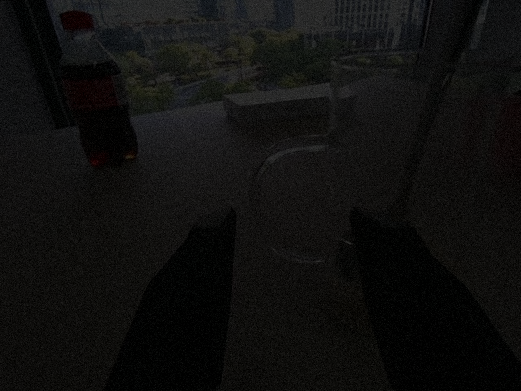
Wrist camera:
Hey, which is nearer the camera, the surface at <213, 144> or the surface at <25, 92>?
The surface at <213, 144>.
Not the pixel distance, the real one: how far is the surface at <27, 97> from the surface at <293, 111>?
About 21.7 inches.
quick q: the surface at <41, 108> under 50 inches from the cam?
Yep.
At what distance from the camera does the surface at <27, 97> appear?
About 25.3 inches.
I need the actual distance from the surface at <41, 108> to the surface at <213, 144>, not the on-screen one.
About 19.3 inches.
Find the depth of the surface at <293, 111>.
About 19.6 inches.
